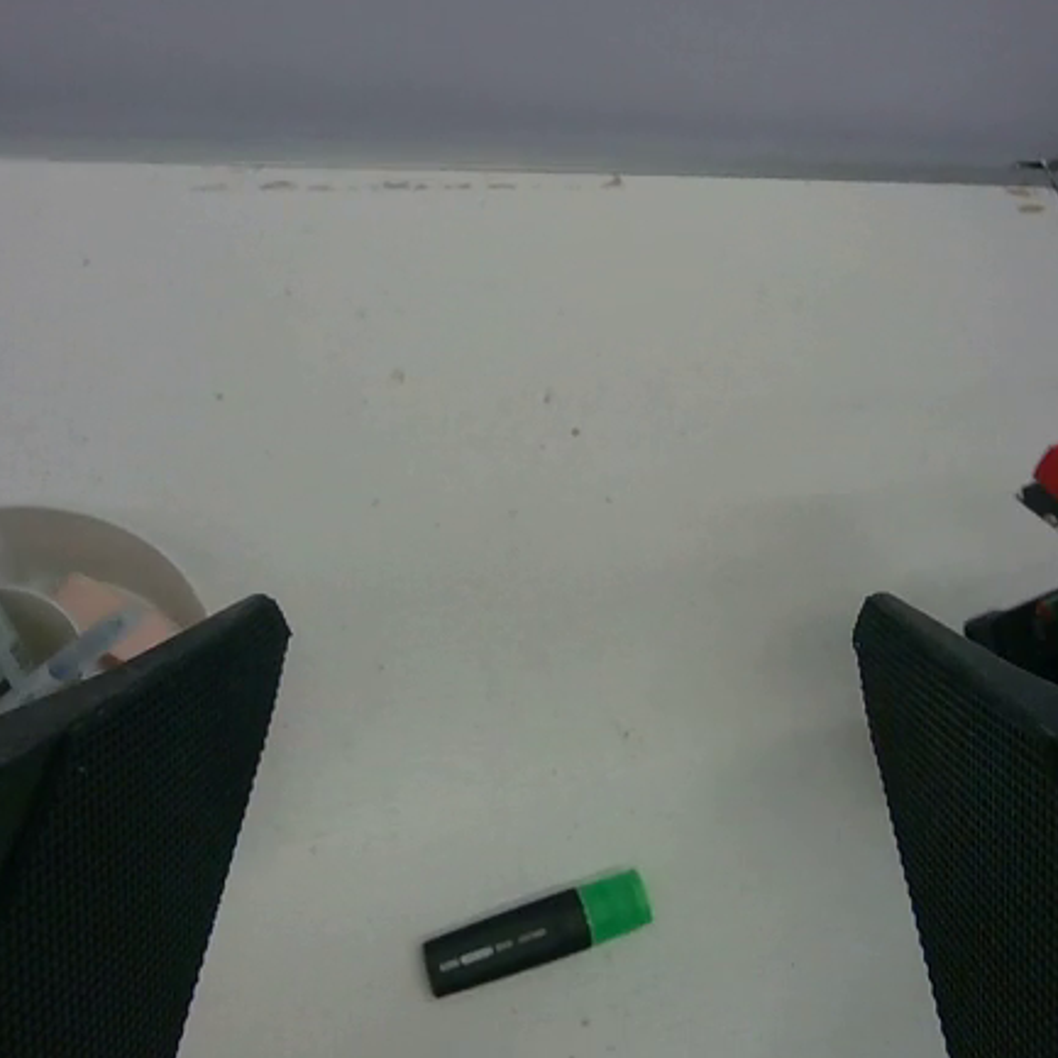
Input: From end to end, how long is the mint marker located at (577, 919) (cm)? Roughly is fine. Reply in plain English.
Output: The longest visible dimension of the mint marker located at (577, 919) is 10 cm.
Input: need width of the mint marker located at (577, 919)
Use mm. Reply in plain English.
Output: The real-world width of the mint marker located at (577, 919) is close to 26 mm.
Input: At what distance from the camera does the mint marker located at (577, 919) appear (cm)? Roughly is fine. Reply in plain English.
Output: The range from the camera to the mint marker located at (577, 919) is 43 cm.
